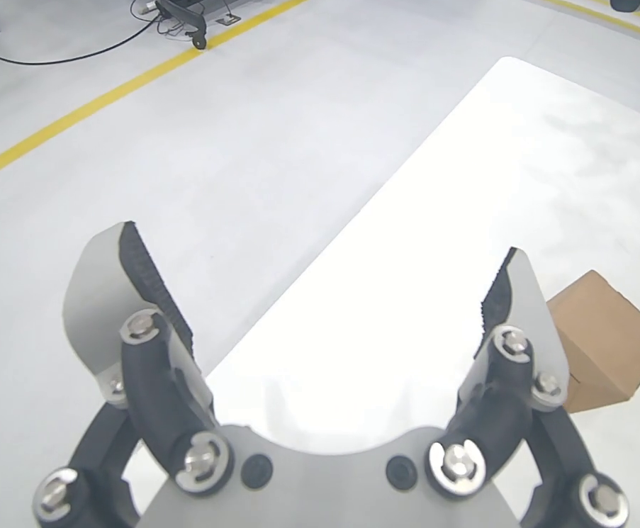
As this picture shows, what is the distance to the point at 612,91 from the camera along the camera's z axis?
61.90 inches

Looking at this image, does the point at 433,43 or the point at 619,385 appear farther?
the point at 433,43

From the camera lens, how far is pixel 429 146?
0.483 m

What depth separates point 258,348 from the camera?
33.1cm

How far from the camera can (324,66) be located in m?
1.659

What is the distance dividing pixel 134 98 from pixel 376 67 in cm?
119.5

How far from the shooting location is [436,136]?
1.622 ft

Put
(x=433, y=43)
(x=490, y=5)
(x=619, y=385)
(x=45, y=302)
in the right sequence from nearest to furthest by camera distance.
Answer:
1. (x=619, y=385)
2. (x=45, y=302)
3. (x=433, y=43)
4. (x=490, y=5)

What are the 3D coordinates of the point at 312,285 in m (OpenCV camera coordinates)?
(-0.007, 0.023, 0.367)

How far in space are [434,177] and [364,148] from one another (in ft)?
3.151

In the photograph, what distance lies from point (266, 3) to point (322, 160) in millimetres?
1520

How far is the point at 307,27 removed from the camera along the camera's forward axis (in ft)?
6.148

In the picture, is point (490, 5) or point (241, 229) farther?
point (490, 5)

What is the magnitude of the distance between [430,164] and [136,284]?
0.448 meters

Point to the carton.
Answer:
(609,351)

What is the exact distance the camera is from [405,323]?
35.0cm

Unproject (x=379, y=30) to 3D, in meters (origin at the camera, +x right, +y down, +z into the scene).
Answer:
(0.351, -1.378, 1.859)

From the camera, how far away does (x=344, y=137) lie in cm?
137.7
